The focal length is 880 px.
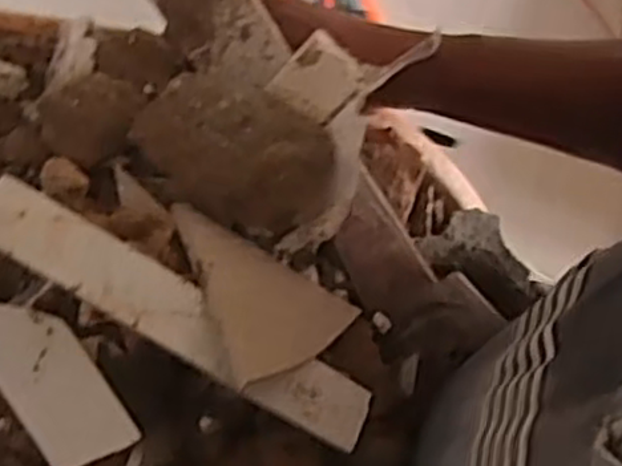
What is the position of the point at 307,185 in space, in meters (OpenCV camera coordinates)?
(-0.002, -0.025, 0.468)

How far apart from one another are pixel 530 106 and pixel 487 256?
0.12 meters

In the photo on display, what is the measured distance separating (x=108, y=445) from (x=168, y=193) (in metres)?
0.14

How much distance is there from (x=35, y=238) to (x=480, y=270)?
0.962ft

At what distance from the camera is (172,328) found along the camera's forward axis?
42.6 centimetres

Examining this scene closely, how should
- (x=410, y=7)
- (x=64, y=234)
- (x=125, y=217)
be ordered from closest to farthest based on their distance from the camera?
(x=64, y=234)
(x=125, y=217)
(x=410, y=7)

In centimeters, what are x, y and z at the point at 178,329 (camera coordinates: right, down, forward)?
(-6.4, 4.7, 42.7)

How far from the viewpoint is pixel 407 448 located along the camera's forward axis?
1.499ft

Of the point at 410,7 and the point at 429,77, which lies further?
the point at 410,7

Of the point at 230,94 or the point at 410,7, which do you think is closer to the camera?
the point at 230,94

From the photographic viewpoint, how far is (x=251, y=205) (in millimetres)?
472

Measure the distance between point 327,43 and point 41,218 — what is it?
176 millimetres

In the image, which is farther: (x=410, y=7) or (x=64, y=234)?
(x=410, y=7)

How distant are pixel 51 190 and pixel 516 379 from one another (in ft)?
0.83

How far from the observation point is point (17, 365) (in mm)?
425

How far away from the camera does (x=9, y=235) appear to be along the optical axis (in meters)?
0.41

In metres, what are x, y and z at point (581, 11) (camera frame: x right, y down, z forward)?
(0.466, -0.383, 1.530)

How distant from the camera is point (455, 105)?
505 millimetres

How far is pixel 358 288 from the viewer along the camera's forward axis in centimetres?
51.6

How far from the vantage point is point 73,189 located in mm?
458

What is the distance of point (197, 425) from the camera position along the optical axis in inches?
17.78

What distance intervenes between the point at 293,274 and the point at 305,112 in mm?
90

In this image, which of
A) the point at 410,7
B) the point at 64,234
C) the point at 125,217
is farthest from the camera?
the point at 410,7
